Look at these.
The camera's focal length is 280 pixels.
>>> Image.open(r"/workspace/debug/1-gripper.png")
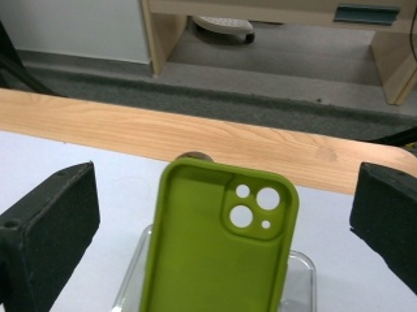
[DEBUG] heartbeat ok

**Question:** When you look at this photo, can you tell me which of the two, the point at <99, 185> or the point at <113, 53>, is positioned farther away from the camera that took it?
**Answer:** point at <113, 53>

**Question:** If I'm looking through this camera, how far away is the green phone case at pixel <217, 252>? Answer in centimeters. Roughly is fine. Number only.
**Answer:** 16

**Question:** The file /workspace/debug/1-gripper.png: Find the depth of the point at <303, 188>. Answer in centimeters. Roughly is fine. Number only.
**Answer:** 28

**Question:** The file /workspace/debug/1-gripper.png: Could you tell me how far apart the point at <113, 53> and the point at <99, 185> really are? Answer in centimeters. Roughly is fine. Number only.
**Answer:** 135

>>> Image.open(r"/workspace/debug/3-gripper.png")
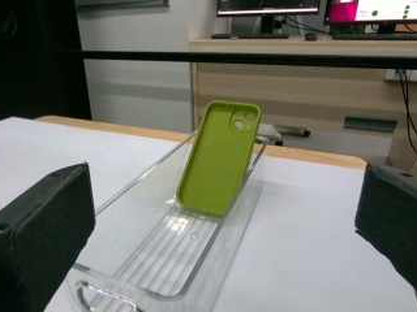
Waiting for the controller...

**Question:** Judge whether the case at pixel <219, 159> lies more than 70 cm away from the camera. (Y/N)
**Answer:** N.

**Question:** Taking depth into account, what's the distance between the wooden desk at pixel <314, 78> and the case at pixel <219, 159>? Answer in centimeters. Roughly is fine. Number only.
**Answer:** 119

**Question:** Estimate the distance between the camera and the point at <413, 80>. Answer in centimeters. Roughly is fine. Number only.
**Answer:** 122

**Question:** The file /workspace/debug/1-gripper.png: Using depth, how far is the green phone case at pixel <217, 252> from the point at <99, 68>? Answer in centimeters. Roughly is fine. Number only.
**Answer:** 159

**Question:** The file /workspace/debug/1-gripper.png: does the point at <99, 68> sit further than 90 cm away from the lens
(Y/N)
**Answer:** Y.

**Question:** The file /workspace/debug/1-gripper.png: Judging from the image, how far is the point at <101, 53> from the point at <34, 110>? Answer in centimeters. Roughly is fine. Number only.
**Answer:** 121

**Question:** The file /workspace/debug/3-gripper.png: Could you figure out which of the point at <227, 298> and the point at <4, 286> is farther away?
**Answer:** point at <227, 298>

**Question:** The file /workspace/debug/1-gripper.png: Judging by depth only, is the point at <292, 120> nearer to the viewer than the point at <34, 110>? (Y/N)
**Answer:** N.

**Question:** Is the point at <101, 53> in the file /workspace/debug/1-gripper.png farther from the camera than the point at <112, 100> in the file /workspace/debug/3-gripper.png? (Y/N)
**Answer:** N.

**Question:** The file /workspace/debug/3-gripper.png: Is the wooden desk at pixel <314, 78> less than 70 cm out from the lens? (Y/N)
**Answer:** N.

